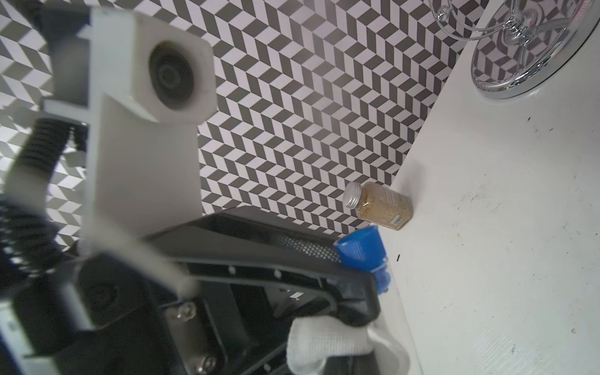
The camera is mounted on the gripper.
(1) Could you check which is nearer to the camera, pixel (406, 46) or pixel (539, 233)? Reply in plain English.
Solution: Pixel (539, 233) is closer.
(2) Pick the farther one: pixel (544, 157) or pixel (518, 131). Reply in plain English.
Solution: The more distant is pixel (518, 131).
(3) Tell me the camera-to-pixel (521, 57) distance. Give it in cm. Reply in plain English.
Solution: Somewhere near 28.5 cm.
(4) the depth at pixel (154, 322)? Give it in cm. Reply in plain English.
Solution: The depth is 9.9 cm.
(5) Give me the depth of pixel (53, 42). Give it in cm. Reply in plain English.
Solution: Estimated at 10.9 cm.
